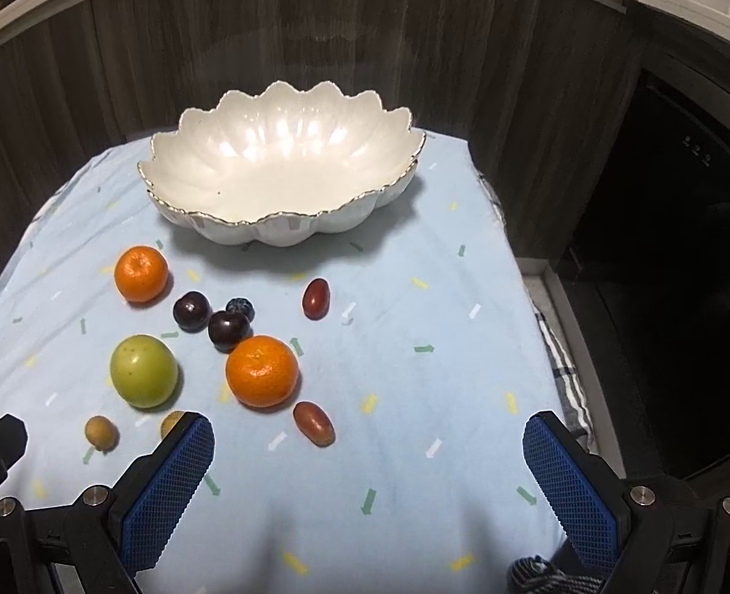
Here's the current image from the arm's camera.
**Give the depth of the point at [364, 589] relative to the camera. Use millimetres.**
158 millimeters

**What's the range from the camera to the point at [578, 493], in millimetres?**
70 millimeters

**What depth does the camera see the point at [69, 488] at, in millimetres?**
171 millimeters

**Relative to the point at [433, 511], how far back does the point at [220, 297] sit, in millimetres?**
100 millimeters

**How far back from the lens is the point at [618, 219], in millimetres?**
608 millimeters

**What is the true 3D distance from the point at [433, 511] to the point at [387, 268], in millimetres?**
193 millimeters

